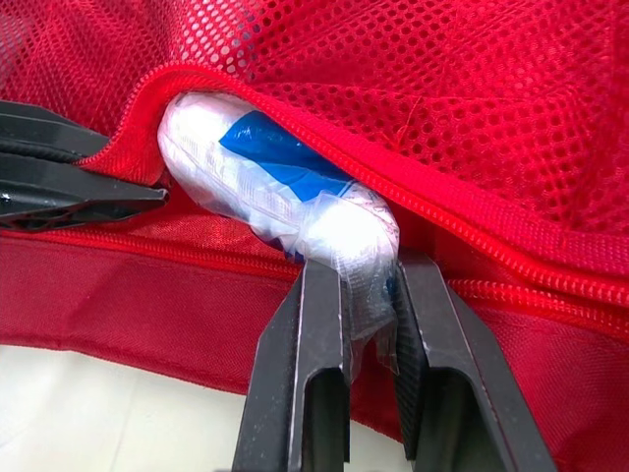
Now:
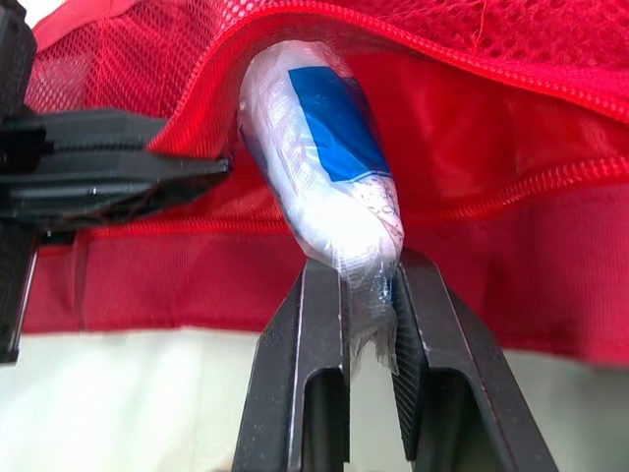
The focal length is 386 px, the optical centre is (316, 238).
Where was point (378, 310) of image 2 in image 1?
moved
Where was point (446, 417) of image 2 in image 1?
on the gripper
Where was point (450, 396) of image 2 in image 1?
on the gripper
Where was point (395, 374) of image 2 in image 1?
on the gripper
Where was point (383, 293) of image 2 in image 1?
moved
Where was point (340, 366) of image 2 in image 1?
on the gripper
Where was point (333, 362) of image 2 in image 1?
on the gripper
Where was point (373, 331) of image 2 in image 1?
on the gripper
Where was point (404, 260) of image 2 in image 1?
on the gripper
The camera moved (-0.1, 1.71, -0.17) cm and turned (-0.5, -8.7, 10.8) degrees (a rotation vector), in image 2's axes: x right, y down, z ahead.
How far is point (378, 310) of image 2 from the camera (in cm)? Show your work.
Match in image 1: it moved, so can't triangulate
Depth: about 7.6 cm
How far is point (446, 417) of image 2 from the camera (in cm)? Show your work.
Match in image 1: it moves with the camera, so can't triangulate
Depth: about 6.2 cm
